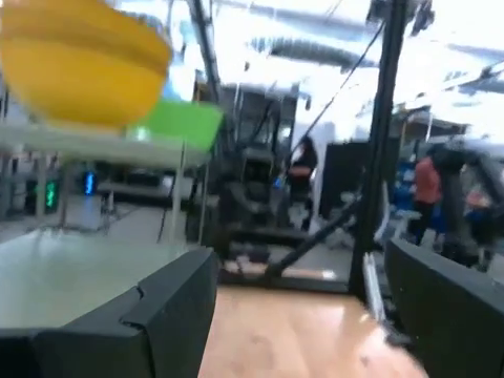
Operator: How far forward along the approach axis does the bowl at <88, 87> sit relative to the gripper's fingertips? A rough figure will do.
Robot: Close to 13 cm.
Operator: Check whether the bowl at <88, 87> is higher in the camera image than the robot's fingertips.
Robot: Yes.
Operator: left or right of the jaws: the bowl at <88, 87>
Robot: Should be left.
